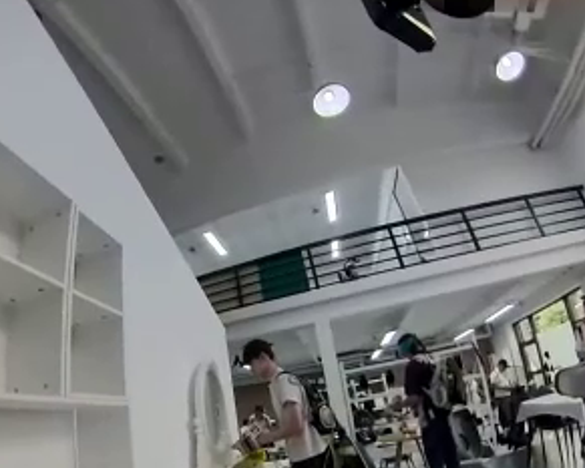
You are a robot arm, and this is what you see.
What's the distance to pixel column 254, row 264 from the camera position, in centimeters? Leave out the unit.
505.0
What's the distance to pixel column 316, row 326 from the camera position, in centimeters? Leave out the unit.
430.8
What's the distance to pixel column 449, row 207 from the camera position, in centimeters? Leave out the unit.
538.3
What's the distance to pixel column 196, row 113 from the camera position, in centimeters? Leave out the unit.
532.4
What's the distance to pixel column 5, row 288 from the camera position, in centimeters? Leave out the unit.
57.7
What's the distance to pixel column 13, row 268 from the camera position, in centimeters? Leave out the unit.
52.9
